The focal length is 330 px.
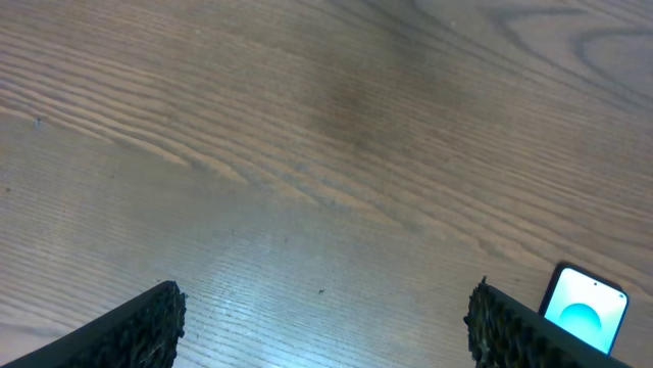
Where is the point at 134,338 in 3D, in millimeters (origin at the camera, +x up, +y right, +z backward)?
(-34, -43, -73)

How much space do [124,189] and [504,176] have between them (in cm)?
38.0

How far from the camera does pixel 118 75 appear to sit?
1.082ft

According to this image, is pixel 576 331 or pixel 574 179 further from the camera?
pixel 574 179

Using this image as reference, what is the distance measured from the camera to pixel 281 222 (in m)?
0.325

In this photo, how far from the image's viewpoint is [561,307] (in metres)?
0.323

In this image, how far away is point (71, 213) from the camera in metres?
0.316

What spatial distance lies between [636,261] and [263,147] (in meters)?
0.400

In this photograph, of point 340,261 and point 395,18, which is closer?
point 340,261

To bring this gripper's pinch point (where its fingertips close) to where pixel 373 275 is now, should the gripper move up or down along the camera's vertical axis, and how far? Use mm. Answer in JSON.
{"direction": "down", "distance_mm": 56}

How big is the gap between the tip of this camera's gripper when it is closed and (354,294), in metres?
0.241

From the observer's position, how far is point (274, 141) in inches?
13.06

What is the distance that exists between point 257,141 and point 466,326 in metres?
0.277

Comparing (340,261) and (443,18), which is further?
(443,18)

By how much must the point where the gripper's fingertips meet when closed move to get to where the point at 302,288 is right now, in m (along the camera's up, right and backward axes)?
(-0.067, -0.025, -0.226)

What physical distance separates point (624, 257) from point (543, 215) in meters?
0.096

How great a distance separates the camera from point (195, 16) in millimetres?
338

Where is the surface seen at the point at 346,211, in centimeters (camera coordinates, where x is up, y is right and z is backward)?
(-2.6, 1.7, -32.9)

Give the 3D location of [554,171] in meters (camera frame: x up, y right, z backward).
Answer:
(0.014, 0.235, -0.343)

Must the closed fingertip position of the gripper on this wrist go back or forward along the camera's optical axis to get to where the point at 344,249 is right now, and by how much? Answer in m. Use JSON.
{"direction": "forward", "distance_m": 0.231}

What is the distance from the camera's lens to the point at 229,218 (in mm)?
323

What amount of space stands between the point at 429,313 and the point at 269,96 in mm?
267

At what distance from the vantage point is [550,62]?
0.352 metres

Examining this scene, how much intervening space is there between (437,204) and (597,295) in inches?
7.12

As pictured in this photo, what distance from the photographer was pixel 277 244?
0.323 meters
